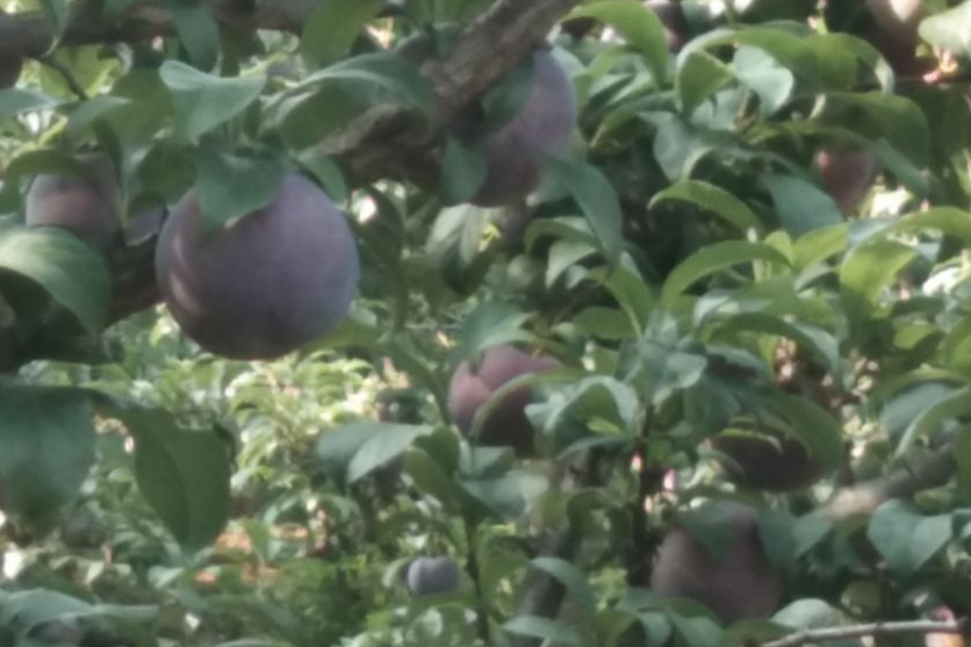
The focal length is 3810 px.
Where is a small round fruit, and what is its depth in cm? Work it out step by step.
Pixel: (259, 273)
Opposite edges: (159, 292), (358, 253)
Span in pixels = √((358 - 159)² + (292 - 253)²) = 203 px
True span ≈ 5.5 cm
Depth = focal length × true span / span in pixels = 3810 × 5.5 / 203 = 103.2 cm
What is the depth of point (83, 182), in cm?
111.1
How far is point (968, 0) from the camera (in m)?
1.35
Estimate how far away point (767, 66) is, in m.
1.30
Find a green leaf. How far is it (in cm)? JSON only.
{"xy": [42, 265], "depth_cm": 97.9}
